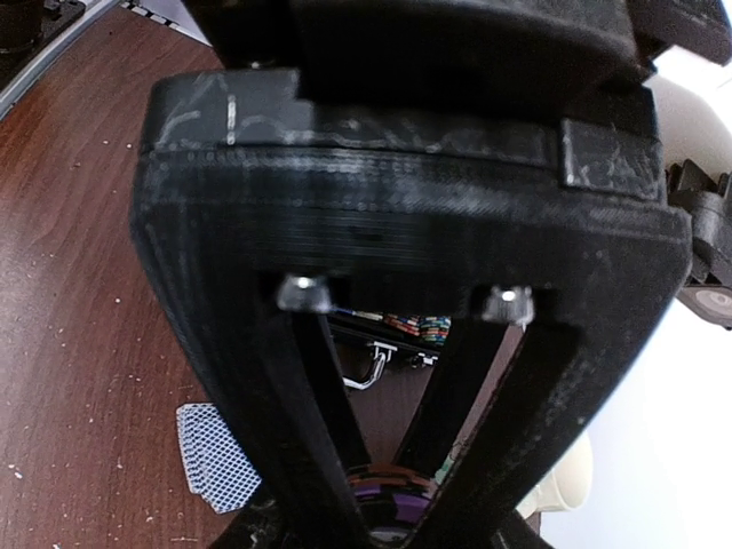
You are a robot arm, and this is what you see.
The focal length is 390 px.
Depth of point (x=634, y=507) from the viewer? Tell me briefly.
The camera sees point (x=634, y=507) at a depth of 0.349 meters.

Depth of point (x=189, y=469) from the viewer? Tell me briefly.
The camera sees point (x=189, y=469) at a depth of 0.214 meters.

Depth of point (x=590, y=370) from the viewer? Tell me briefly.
The camera sees point (x=590, y=370) at a depth of 0.040 meters.

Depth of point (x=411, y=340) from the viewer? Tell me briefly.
The camera sees point (x=411, y=340) at a depth of 0.356 meters.

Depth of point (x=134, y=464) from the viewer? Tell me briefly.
The camera sees point (x=134, y=464) at a depth of 0.199 meters.

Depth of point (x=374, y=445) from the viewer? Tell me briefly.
The camera sees point (x=374, y=445) at a depth of 0.326 meters.

